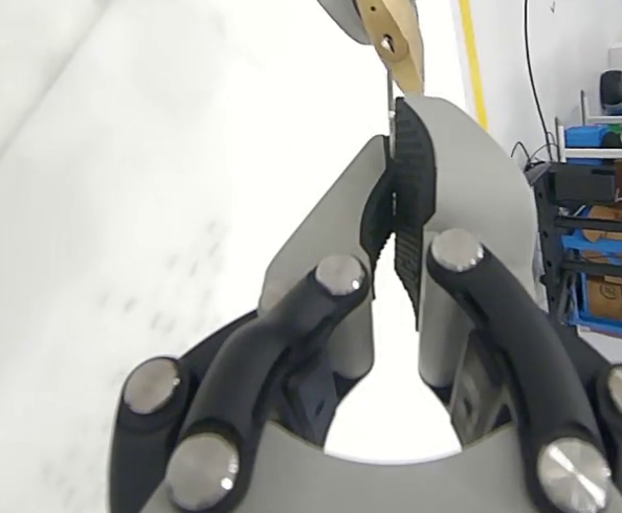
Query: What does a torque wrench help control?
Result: How tightly a bolt is fastened
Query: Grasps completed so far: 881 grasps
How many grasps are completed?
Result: 881 grasps have been completed so far.
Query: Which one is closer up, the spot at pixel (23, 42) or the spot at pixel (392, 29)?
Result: the spot at pixel (392, 29)
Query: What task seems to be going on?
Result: A robot gripper seems to be holding or picking up a thin item with a tan end.
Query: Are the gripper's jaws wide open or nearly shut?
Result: Nearly shut
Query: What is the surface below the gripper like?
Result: It is a plain, bright white surface with some faint grey marks.
